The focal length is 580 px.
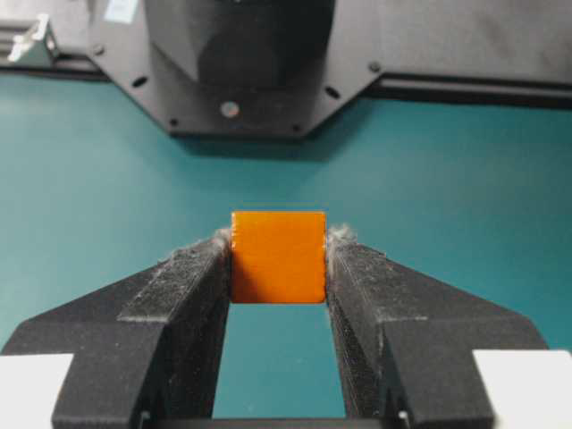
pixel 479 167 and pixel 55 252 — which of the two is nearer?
pixel 55 252

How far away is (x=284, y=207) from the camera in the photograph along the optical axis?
1.129 ft

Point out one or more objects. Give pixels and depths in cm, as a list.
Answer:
- block [277,256]: 15.7 cm

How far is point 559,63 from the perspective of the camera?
397 mm

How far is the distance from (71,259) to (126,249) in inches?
1.14

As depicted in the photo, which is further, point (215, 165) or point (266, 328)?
point (215, 165)

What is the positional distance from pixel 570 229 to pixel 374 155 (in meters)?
0.13

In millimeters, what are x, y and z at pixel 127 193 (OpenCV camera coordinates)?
(-90, -17, 336)

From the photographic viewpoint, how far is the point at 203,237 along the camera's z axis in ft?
1.08

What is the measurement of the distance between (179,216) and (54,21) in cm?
15.8

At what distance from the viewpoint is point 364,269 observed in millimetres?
118

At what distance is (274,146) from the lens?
36.4cm

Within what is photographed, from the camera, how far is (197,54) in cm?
32.4

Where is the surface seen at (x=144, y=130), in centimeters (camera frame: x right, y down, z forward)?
(-8.5, -5.7, 35.8)

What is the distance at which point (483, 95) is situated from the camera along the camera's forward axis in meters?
0.38

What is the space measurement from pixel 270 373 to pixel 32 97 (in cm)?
22.3

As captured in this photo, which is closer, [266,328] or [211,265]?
[211,265]

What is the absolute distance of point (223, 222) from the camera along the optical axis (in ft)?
1.10
